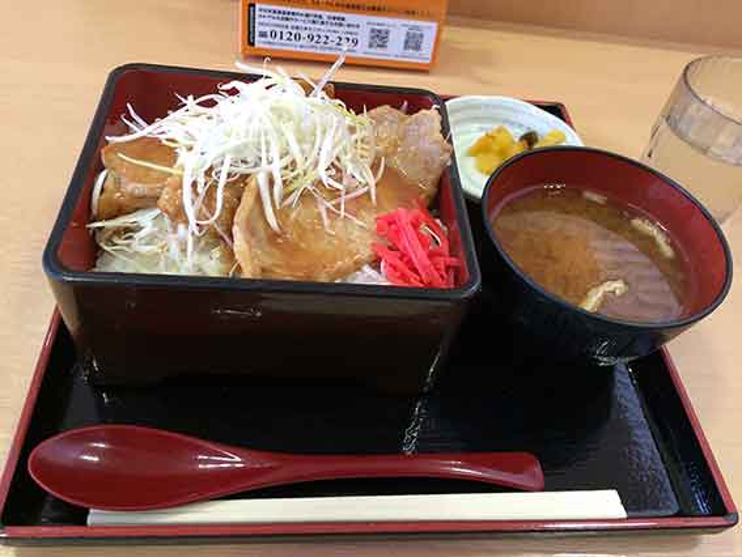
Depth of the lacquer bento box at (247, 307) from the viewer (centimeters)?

Approximately 37.0 centimeters.

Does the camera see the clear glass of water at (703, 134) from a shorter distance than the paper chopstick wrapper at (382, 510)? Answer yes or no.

No.

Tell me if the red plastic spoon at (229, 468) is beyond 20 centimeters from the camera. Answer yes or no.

Yes.

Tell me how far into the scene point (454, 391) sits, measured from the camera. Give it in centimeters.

42.7 centimeters from the camera.

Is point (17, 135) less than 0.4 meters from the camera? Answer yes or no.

No.

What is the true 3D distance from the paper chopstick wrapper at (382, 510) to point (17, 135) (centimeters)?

27.6 centimeters

